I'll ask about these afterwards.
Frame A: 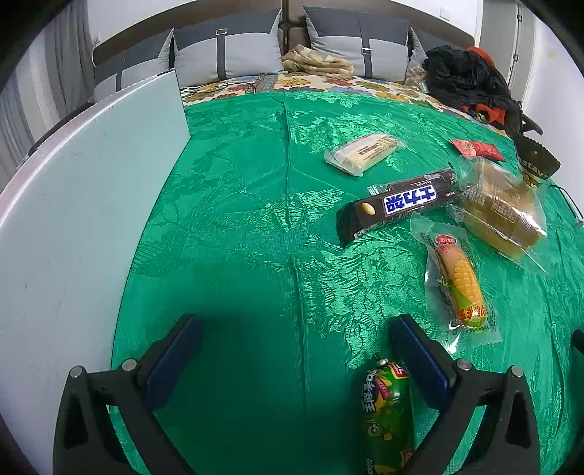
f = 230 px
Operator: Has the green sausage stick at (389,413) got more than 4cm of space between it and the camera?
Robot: Yes.
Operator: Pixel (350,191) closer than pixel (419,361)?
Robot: No.
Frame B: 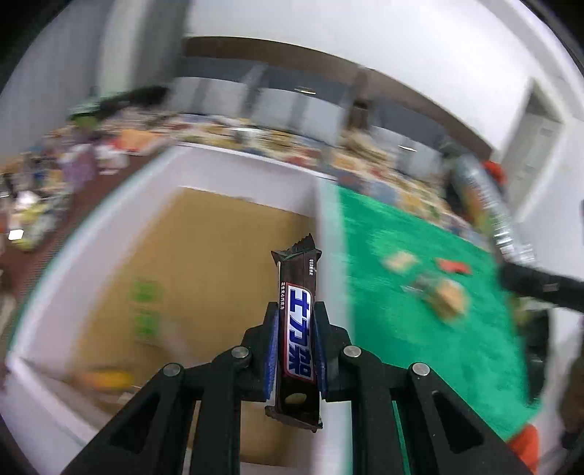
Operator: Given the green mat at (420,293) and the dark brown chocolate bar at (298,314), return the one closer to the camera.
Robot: dark brown chocolate bar
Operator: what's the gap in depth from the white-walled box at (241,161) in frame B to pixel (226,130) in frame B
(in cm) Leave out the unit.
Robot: 57.8
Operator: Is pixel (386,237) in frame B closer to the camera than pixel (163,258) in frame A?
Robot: No.
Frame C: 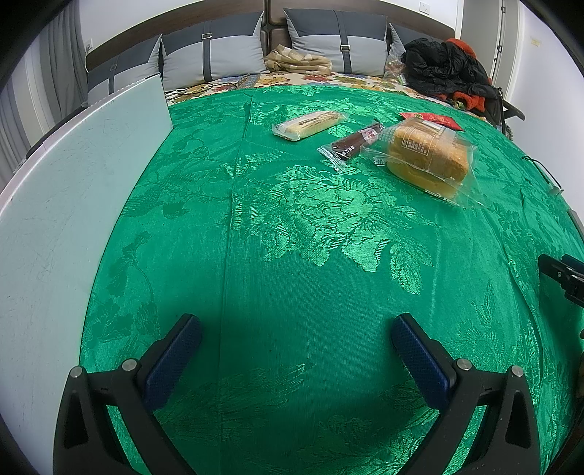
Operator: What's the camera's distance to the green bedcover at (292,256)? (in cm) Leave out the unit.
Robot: 14.0
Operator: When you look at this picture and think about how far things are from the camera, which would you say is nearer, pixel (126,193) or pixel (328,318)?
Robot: pixel (328,318)
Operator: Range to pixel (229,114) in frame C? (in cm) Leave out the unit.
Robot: 29.9
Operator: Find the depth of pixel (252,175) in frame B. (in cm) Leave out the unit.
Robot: 43.6
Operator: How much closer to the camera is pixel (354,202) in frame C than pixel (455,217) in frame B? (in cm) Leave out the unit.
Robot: 94.2
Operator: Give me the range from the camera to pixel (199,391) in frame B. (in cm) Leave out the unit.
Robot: 6.3
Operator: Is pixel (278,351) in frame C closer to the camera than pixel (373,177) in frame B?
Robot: Yes.
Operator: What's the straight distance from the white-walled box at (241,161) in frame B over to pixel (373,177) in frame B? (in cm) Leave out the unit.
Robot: 83.0
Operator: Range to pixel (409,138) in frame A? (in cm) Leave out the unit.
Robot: 25.4
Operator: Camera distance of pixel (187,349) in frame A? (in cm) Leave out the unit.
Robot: 9.1
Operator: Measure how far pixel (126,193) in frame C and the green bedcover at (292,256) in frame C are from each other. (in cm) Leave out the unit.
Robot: 18.7
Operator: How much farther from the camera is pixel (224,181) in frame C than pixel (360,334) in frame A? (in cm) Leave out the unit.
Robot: 7.7
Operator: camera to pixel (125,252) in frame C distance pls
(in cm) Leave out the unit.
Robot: 14.3
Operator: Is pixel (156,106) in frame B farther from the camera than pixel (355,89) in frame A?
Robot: Yes.
